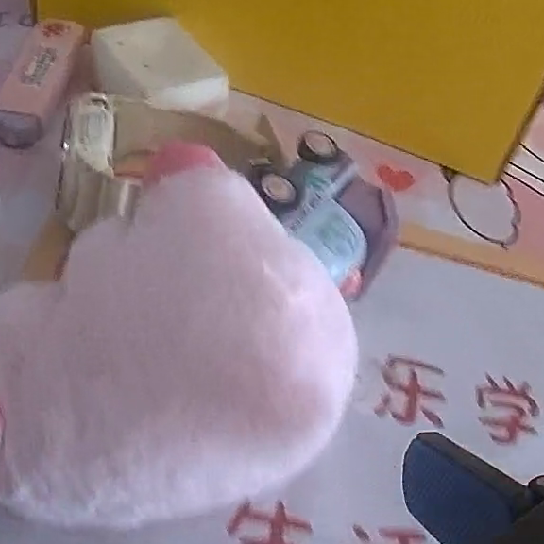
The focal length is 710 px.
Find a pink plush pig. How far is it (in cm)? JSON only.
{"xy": [161, 343], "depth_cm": 14.7}
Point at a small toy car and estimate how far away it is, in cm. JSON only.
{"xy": [326, 211], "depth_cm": 21.9}
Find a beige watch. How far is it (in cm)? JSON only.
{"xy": [94, 159], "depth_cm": 21.9}
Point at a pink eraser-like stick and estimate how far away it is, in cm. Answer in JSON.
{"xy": [35, 80], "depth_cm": 28.2}
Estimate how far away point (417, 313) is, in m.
0.244
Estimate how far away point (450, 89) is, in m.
0.268
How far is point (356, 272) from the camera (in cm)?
22.4
